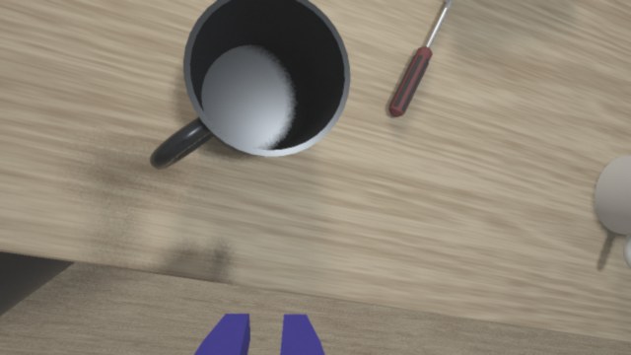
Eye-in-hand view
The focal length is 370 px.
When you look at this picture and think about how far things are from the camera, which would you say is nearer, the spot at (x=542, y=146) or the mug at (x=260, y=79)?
the mug at (x=260, y=79)
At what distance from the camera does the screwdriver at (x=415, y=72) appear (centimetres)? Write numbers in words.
twenty-eight centimetres
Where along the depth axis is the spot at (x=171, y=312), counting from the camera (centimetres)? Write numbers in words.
ninety-two centimetres
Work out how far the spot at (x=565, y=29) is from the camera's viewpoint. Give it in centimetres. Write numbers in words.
thirty-three centimetres
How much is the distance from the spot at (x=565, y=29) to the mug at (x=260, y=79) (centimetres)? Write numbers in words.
twenty-eight centimetres
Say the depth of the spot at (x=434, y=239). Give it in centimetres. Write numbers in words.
thirty-one centimetres
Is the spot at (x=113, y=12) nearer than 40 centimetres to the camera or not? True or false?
true
